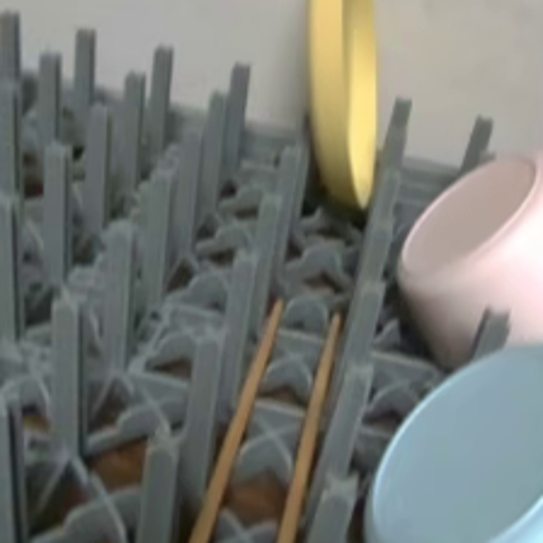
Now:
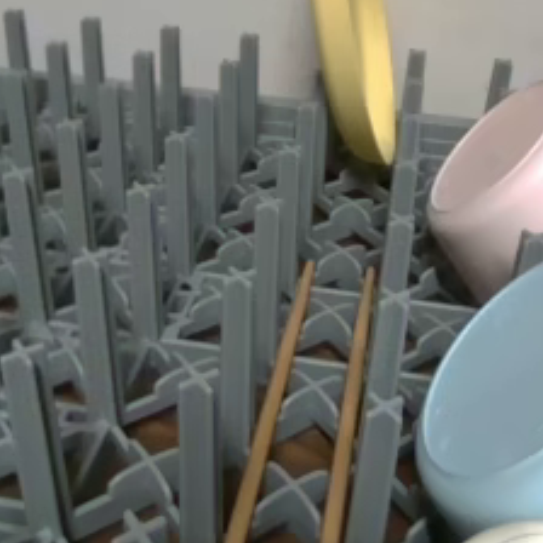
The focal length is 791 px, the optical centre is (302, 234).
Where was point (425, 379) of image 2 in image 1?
[379, 438]
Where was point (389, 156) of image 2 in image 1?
[365, 201]
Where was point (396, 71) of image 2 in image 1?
[381, 118]
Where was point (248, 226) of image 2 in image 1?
[223, 259]
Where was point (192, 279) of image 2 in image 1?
[162, 309]
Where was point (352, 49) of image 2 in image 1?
[341, 95]
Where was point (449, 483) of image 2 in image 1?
out of view
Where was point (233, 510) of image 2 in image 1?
out of view
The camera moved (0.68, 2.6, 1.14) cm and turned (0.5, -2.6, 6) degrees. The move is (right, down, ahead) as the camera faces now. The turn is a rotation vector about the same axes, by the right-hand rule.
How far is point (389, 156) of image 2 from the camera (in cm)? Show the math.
Same point in image 1: (365, 201)
Lens distortion: small
Corrected for the turn = (365, 201) rotated by (-0.5, 2.6, -6) degrees = (398, 199)
Disparity in y = 199 − 156 = 43 px
Pixels from centre = 199 − 234 = -35 px
Depth = (focal length × move down − pixels from centre × move ahead) / disparity = (791 × 2.6 − (-35) × 1.14) / 43 = (2056.6 − (-39.9)) / 43 = 2096.5 / 43 = 48.8 cm
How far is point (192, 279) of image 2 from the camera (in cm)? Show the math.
Same point in image 1: (162, 309)
Lens distortion: small
Corrected for the turn = (162, 309) rotated by (-0.5, 2.6, -6) degrees = (207, 328)
Disparity in y = 328 − 279 = 49 px
Pixels from centre = 328 − 234 = 94 px
Depth = (focal length × move down − pixels from centre × move ahead) / disparity = (791 × 2.6 − 94 × 1.14) / 49 = (2056.6 − 107.16) / 49 = 1949.44 / 49 = 39.8 cm
